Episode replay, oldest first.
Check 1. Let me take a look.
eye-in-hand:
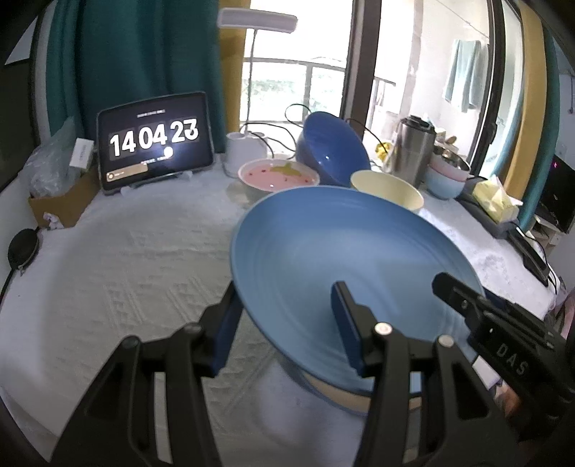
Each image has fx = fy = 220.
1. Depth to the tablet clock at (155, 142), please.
35.6 centimeters
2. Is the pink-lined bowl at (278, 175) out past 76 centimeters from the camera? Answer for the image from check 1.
no
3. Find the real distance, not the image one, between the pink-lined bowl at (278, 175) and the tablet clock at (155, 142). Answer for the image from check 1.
26.1 centimeters
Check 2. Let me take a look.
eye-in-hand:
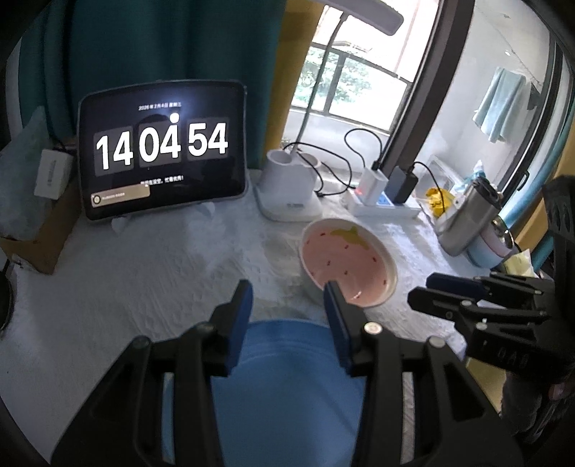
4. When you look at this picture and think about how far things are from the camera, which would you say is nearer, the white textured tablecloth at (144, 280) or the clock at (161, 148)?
the white textured tablecloth
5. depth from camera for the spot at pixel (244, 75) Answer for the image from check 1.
38.7 centimeters
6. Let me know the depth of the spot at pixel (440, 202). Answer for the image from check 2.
40.1 centimeters
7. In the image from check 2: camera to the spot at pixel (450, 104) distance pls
151.9 centimeters
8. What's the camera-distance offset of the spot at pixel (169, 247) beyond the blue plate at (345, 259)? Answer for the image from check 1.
9.6 centimeters
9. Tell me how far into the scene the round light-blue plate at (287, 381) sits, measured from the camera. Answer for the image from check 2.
16.2 centimeters
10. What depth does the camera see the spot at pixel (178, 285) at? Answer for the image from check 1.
21.5 centimeters
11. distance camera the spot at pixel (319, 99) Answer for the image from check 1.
185.4 centimeters
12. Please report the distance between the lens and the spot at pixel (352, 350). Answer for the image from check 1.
7.6 centimeters
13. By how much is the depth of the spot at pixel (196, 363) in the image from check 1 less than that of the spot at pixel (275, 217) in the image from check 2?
25.9 centimeters
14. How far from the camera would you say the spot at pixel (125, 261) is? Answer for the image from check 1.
22.3 centimeters
